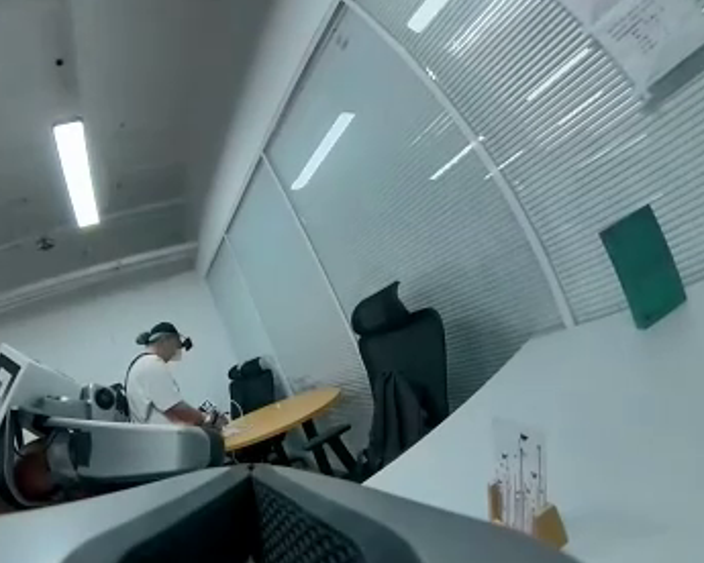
Work out which of point (354, 406) and point (219, 249) is closer to the camera.
It's point (354, 406).
Give the 3D distance separating point (398, 333) and point (219, 249). Use m.
Straight line: 2.61 m.
What's the distance to point (82, 286) from the camera position in m?
Estimated at 3.01 m.
Is the distance from the camera to point (107, 288) smaller than the distance from the camera to point (317, 266)?
no
So how far away from us is point (515, 459) in this picture in m?
Roughly 0.31 m from the viewpoint.
Compute the depth of point (398, 333) in camera coordinates. Use m.
Around 1.35 m.
Measure how far point (107, 288) and point (515, 459) are from each other. Use m.
My estimate is 4.43 m.
